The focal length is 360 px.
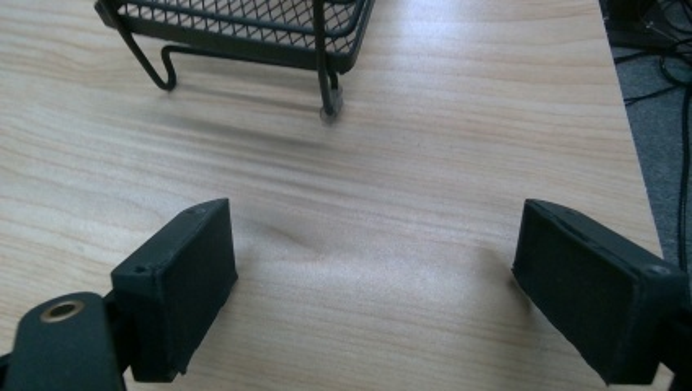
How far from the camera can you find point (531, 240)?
0.277ft

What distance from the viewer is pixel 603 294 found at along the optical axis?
0.212ft

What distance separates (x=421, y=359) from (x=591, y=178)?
3.32 inches

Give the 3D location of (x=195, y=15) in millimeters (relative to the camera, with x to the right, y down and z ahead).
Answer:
(-42, -51, 99)

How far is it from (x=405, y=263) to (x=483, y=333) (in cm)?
2.8

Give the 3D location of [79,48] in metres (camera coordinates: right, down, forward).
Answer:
(-0.109, -0.061, 0.144)

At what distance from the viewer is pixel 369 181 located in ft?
0.38

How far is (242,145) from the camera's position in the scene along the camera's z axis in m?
0.12

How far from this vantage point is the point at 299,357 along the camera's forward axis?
3.62 inches

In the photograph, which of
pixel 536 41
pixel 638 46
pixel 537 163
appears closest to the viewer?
pixel 537 163

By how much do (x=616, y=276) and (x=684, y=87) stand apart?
1403 millimetres

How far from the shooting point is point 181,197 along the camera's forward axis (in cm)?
11.3

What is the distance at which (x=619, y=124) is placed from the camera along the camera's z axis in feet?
0.43

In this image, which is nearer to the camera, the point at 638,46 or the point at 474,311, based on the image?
the point at 474,311

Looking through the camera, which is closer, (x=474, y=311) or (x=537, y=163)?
(x=474, y=311)

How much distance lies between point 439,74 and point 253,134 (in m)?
0.08

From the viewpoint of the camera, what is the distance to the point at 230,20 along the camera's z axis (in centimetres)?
9.6

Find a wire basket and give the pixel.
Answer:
(243, 25)
